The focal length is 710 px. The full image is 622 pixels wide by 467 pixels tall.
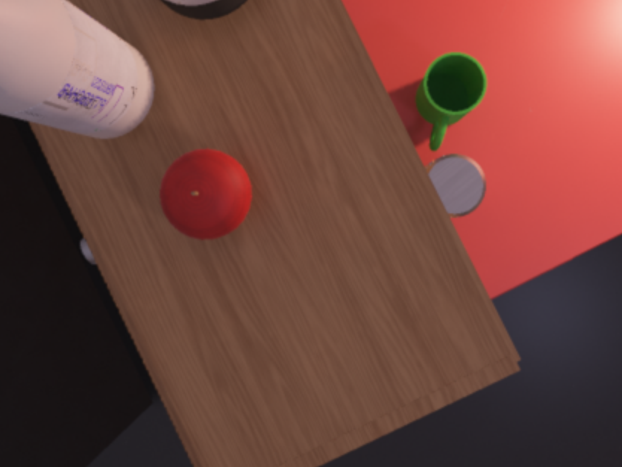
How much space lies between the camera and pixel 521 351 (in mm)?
1557

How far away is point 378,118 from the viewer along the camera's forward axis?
1.720 ft

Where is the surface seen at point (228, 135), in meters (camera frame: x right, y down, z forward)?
(-0.061, -0.074, 0.532)

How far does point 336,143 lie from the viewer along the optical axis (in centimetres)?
52.7

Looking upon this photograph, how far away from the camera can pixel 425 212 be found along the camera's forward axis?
525 millimetres

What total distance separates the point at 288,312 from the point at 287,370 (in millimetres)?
43

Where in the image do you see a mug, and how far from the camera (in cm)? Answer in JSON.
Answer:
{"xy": [449, 93], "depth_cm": 84.1}

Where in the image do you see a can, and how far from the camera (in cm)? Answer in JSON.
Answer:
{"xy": [458, 182], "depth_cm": 72.8}

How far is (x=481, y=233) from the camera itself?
85.0 centimetres

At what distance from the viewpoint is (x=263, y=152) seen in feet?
1.742

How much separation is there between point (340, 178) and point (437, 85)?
366 mm

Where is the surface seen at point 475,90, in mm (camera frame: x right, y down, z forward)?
(184, -161, 791)

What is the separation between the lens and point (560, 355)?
1552 millimetres

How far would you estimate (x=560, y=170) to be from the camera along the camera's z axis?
840mm
